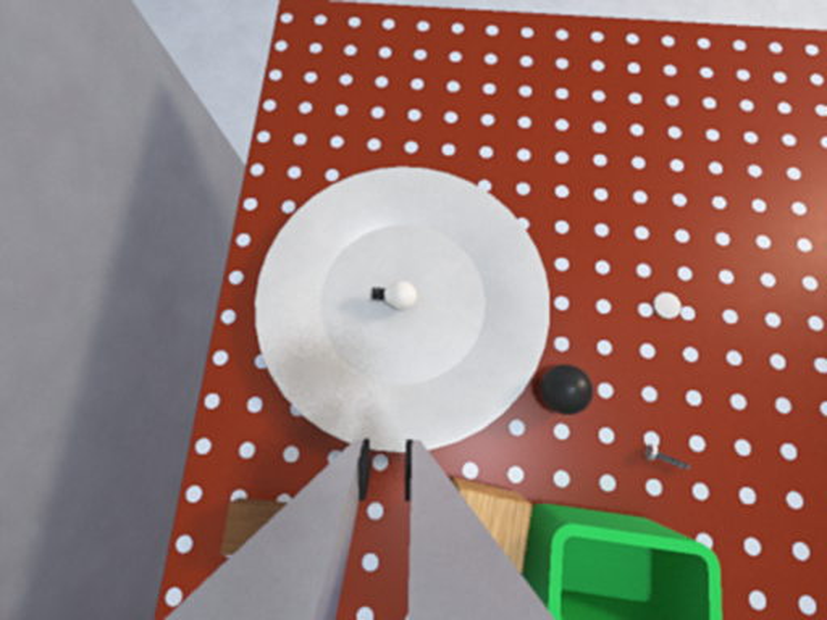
[INFO] the bin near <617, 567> left or right of hand: right
[INFO] the plate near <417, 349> along-axis offset from the fingertips: 0.210 metres
[INFO] the ball depth along approach from the gripper tips: 0.163 metres
[INFO] fingertip move to the bolt: 0.206 metres right, 0.098 metres down, 0.169 metres forward
[INFO] range to the cube near <499, 515> from gripper tips: 0.174 metres
[INFO] gap fingertips the bulb: 0.209 metres
[INFO] Fingers up or down in cam image for the bin: down
[INFO] depth of the coin: 0.373 metres
